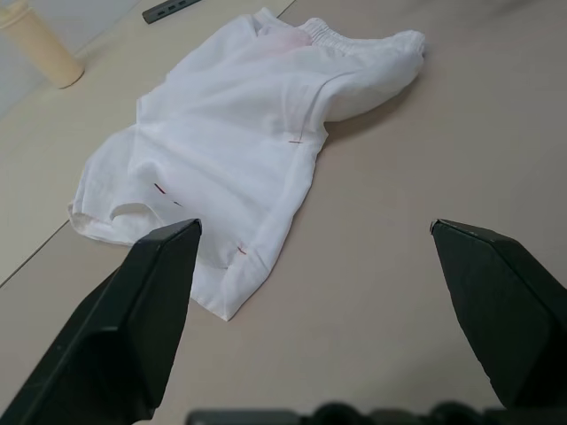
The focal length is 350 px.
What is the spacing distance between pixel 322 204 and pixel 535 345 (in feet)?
0.610

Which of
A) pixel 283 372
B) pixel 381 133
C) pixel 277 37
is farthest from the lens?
pixel 277 37

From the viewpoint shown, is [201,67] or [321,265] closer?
[321,265]

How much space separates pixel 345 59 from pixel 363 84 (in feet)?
0.197

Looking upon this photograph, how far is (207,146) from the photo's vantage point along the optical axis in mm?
313

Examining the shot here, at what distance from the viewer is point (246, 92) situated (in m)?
0.306

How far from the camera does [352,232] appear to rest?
225 millimetres

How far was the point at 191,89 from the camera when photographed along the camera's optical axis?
13.58 inches

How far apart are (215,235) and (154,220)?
6.0 cm

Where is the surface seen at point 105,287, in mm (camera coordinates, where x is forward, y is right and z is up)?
(66, -34, -14)

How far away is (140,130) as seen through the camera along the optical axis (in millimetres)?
352

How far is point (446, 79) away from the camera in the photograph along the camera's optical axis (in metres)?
0.264

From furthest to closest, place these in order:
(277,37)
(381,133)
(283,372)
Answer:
1. (277,37)
2. (381,133)
3. (283,372)

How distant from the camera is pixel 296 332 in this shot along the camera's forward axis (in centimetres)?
20.0

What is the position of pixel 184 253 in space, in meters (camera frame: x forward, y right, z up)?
(0.087, -0.025, -0.010)

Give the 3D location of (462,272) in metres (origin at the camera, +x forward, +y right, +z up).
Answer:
(0.087, 0.045, -0.015)

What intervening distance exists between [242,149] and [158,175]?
0.251 feet

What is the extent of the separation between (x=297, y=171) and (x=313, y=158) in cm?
1.7

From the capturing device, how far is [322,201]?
0.246 meters

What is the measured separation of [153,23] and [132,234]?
1.583ft

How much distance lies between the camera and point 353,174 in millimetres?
248

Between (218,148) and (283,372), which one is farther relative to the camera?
(218,148)
